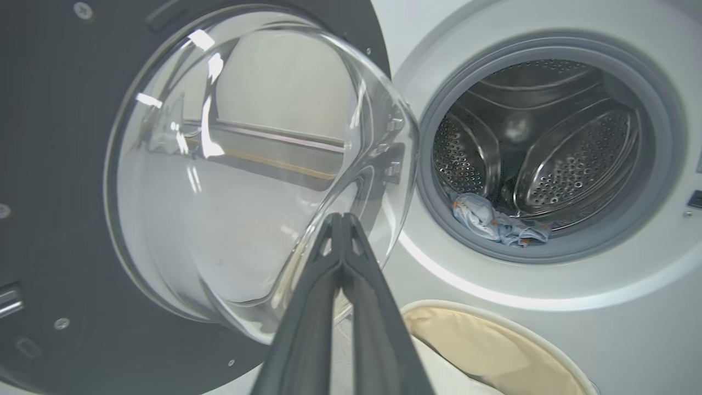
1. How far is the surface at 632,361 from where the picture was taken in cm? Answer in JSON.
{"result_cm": 39.5}
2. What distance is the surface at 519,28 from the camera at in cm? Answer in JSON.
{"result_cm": 34.0}
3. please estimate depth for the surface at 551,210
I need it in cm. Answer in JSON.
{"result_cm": 69.1}
